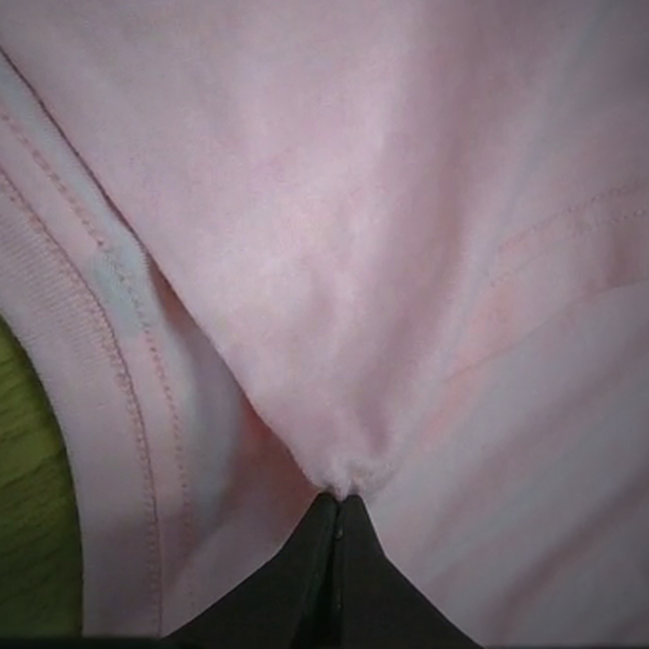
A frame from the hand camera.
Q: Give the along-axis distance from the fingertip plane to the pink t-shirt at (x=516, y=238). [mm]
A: 66 mm.
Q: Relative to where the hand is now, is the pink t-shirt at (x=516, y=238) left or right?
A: Right.
